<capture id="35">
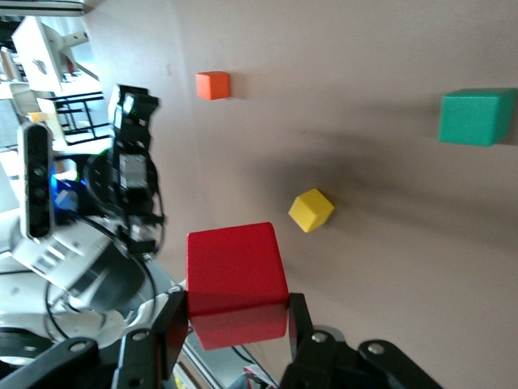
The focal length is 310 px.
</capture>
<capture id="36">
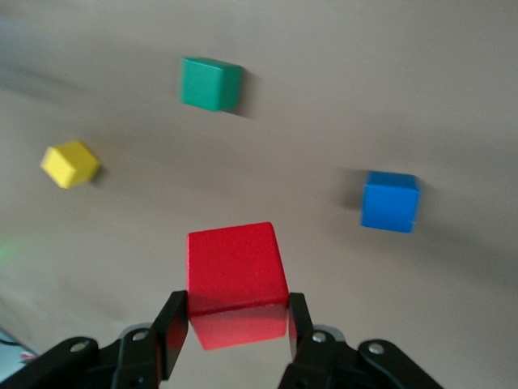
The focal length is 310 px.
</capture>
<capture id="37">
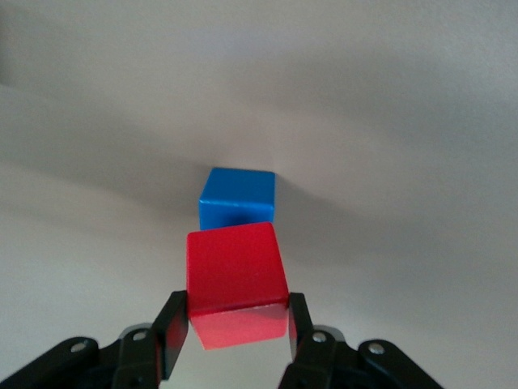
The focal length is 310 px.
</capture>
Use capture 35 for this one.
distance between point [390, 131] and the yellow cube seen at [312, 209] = 17.6 cm.
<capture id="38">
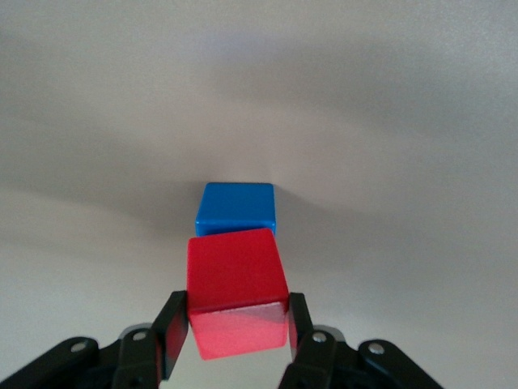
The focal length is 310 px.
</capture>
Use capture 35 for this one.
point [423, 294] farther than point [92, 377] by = 36.2 cm.
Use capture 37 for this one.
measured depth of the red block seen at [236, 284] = 15.5 cm.
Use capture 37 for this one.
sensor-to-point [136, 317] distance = 34.0 cm.
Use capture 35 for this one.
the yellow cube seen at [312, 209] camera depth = 52.8 cm.
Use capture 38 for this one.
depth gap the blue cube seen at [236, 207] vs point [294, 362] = 10.1 cm.
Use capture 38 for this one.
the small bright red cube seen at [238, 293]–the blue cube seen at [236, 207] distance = 6.6 cm.
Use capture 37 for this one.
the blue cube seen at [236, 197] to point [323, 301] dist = 16.6 cm.
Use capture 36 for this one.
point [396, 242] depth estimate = 37.4 cm.
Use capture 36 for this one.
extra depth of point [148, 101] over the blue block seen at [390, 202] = 11.8 cm.
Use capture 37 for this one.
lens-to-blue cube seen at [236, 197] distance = 21.0 cm.
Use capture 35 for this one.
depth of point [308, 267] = 65.7 cm.
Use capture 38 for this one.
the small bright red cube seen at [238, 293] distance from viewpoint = 15.0 cm.
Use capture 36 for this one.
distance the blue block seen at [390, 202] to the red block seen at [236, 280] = 21.5 cm.
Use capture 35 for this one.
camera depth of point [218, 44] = 64.8 cm.
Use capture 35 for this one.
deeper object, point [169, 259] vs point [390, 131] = Point [169, 259].
